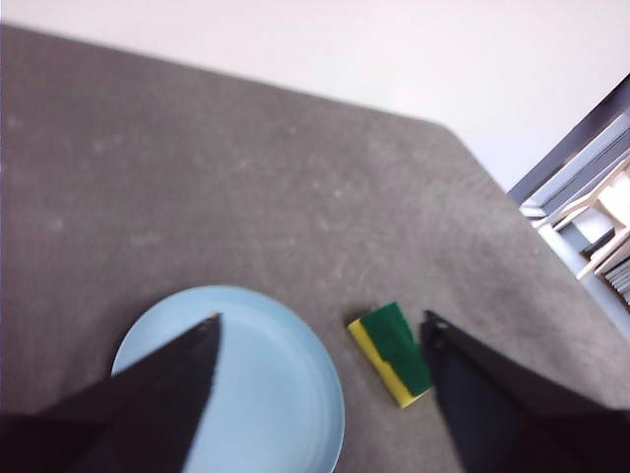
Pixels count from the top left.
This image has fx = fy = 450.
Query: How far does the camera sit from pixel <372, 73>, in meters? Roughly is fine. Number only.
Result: 0.90
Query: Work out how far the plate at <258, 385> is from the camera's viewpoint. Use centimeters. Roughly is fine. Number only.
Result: 40
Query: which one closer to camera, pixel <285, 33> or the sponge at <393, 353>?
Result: sponge at <393, 353>
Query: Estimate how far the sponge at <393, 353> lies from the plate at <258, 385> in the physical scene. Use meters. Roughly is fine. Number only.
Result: 0.16
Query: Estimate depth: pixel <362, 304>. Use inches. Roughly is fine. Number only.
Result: 22
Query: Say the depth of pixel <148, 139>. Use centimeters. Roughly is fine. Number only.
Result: 55
